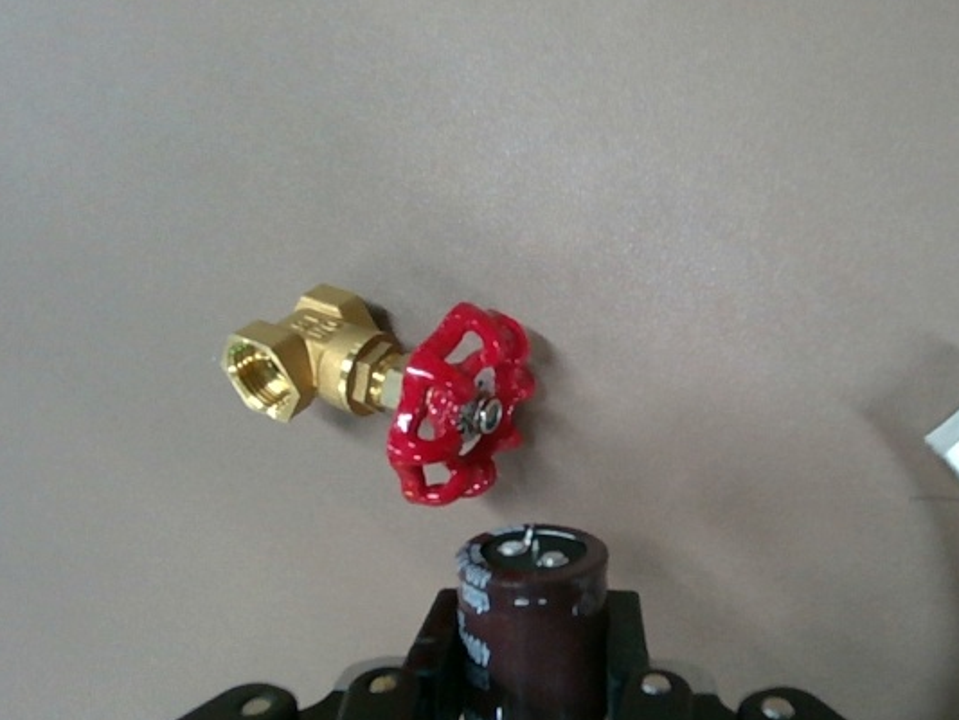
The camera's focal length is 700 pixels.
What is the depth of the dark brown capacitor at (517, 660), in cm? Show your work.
Actual size ≈ 2.6 cm
Edge pixels: (466, 660), (605, 660)
Apparent size = 605 − 466 = 139 px
Depth = focal length × actual size ÷ apparent size = 700 × 2.6 ÷ 139 = 13.1 cm
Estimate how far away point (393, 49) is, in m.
0.201
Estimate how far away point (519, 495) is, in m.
0.199
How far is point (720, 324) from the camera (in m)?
0.183
